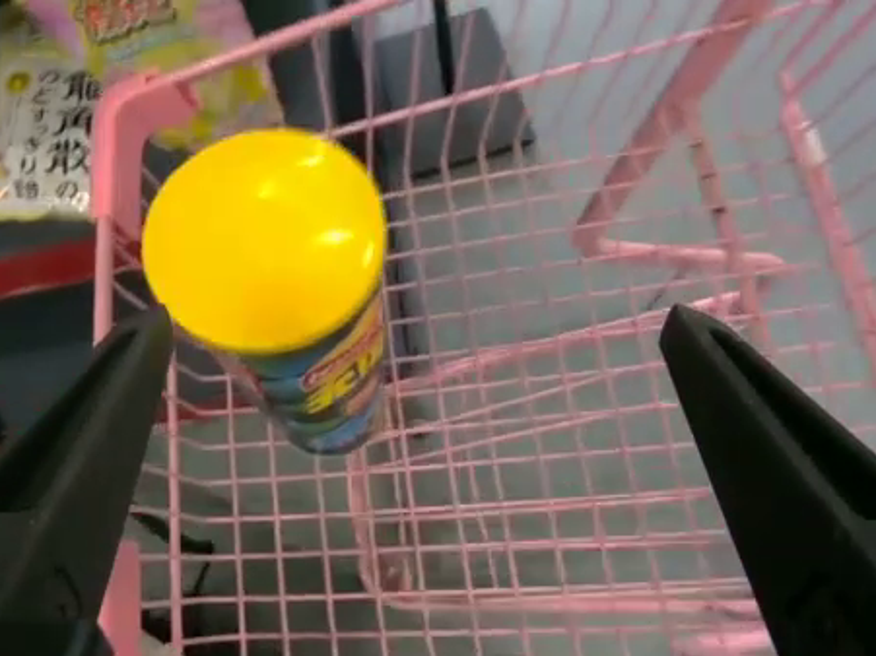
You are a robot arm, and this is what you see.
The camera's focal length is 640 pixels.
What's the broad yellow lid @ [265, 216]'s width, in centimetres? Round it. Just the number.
7
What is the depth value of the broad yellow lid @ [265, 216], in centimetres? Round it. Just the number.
18
